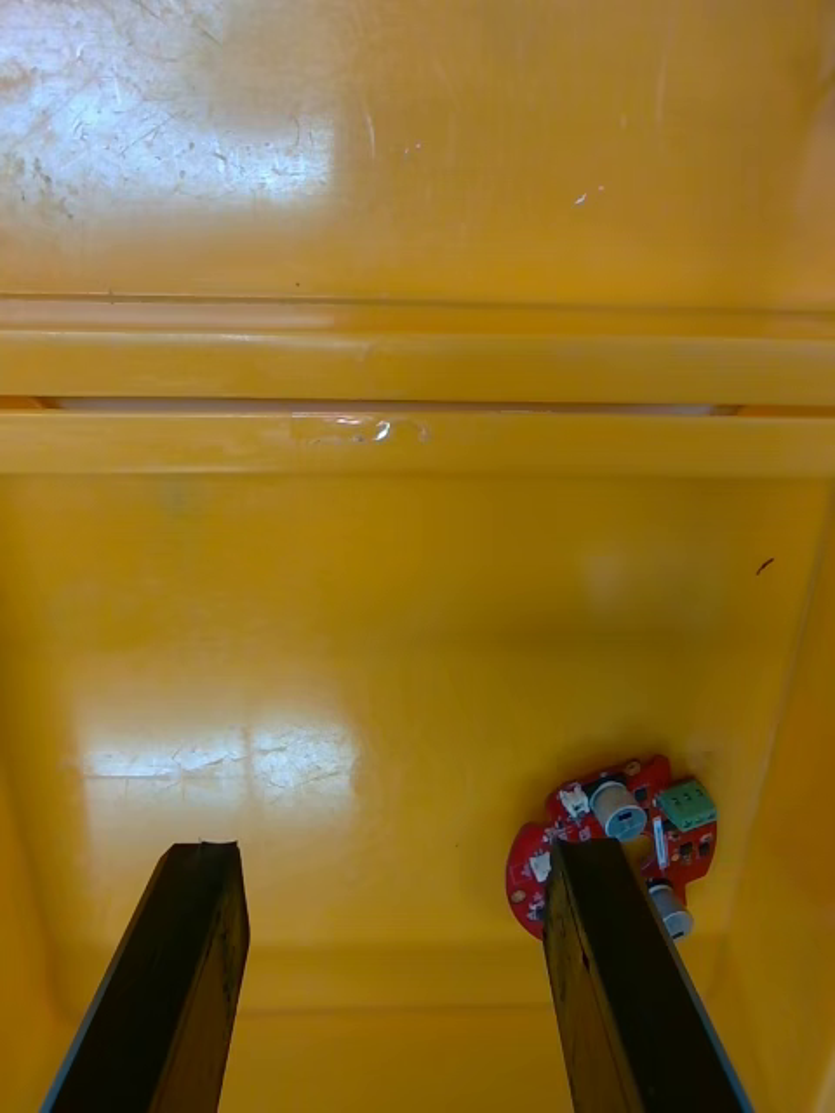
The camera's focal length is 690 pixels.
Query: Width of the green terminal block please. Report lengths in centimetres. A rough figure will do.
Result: 2 cm
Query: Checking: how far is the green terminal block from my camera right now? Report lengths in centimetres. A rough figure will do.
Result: 26 cm
